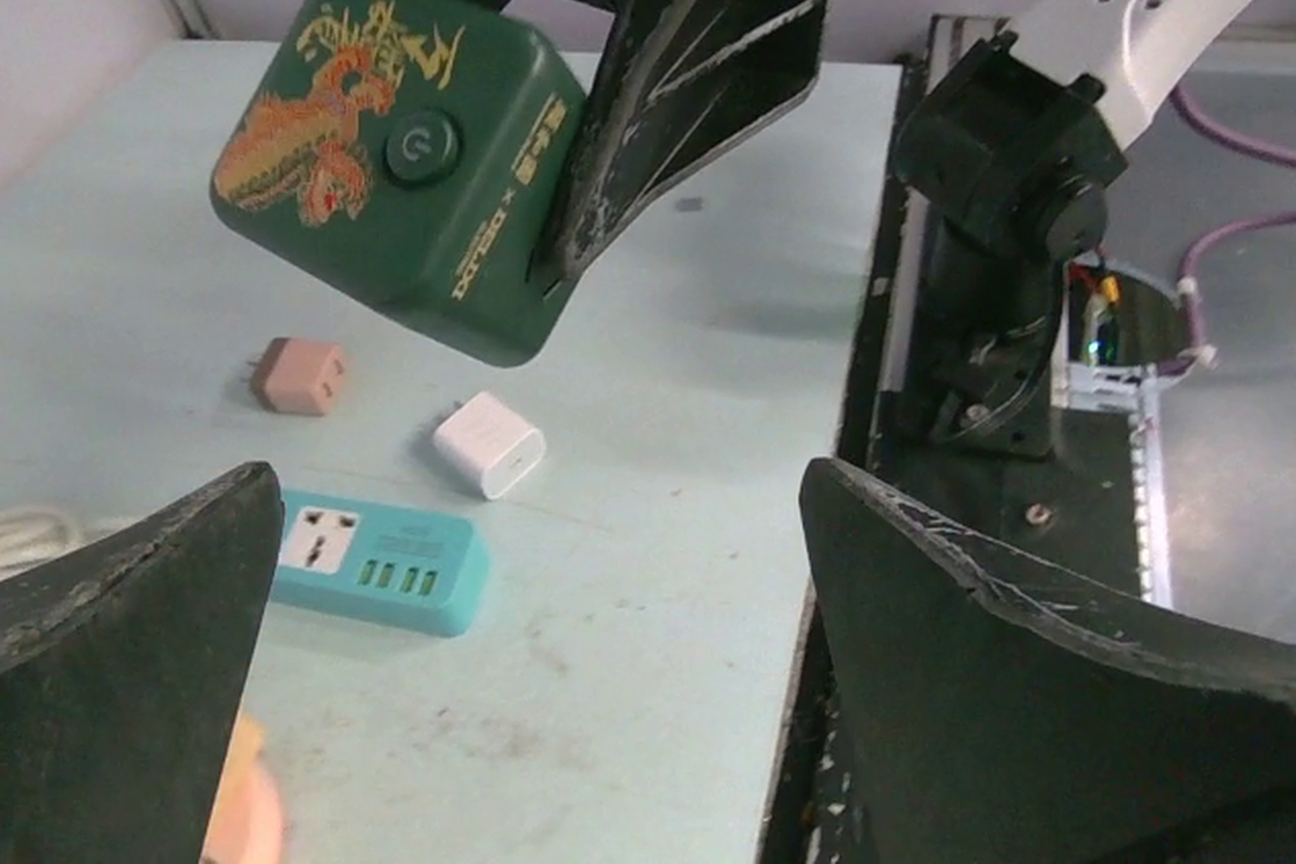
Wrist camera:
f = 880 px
Would a right-to-left scan of this photo reach the white charger before the beige cube at (297,377)?
Yes.
Would rotating the camera to the right push the green cube at (394,156) further from the centre of view?
Yes.
For someone opposite the camera, to bring the white charger closer to the beige cube at (297,377), should I say move it to your left or right?
Right.
If depth is the z coordinate along the optical axis, pointing away from the lens, is the depth of the white charger higher than that of the green cube at (394,156)?
Yes.
To make the green cube at (394,156) as far from the camera as the white charger, which way would the green cube at (394,156) need to move, toward the camera or away from the camera?
Away from the camera.
If the picture were mirrored top-to-bottom, would the green cube at (394,156) then sit nearer the bottom edge than the white charger?
Yes.
